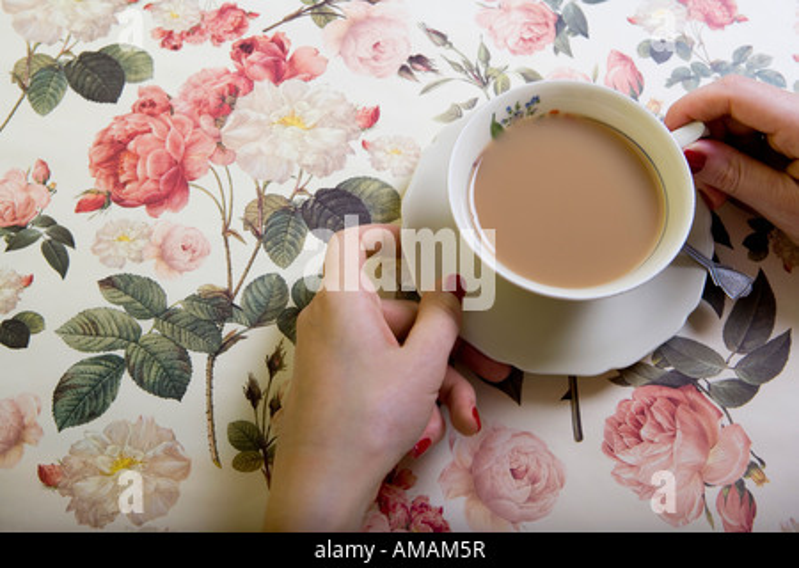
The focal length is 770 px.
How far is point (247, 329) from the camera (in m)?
0.362
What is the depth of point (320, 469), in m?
0.318
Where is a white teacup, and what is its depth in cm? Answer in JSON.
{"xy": [611, 118], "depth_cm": 34.0}
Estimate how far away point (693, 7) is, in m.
0.409
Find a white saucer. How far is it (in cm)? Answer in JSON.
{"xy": [553, 318], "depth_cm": 33.2}
